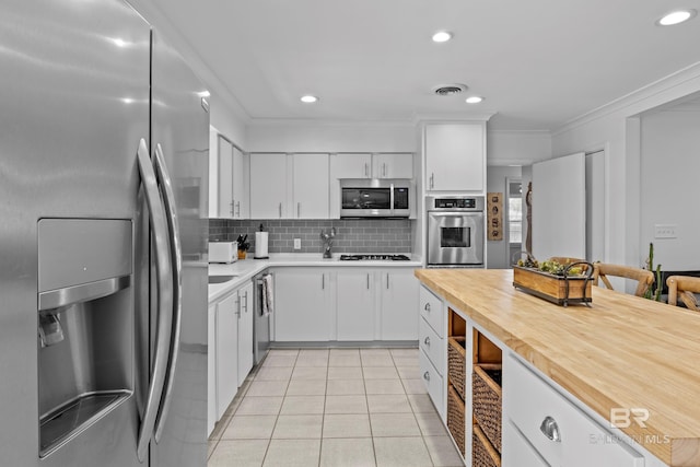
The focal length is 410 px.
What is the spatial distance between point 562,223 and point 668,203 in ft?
3.10

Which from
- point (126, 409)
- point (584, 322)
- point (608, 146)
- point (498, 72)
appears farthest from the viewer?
point (608, 146)

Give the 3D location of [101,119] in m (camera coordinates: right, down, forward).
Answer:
(-0.44, -0.20, 0.74)

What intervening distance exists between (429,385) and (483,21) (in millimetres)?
2255

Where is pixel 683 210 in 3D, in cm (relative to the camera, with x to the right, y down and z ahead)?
(325, -22, 405)

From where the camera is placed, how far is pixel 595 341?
1207 mm

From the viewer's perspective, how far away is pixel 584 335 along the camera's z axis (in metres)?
1.28

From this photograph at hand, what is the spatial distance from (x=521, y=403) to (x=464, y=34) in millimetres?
2130

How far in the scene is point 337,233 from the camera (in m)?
4.97

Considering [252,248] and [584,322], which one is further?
[252,248]

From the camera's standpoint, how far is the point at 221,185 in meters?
3.65

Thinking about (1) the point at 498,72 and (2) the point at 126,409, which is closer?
(2) the point at 126,409

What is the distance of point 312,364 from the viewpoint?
3859 mm

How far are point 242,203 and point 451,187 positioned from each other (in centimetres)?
225

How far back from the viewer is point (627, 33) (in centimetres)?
252

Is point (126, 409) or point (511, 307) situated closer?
point (126, 409)

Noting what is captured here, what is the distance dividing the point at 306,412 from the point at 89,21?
2667mm

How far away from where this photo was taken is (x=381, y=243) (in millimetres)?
5000

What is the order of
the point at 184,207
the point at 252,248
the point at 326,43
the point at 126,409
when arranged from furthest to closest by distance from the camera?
the point at 252,248, the point at 326,43, the point at 184,207, the point at 126,409

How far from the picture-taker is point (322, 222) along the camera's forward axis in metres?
4.95

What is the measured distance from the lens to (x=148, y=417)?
0.86 metres

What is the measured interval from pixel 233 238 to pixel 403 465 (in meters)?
3.38

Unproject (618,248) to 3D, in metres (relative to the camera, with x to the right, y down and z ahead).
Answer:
(2.59, 0.15, 4.00)
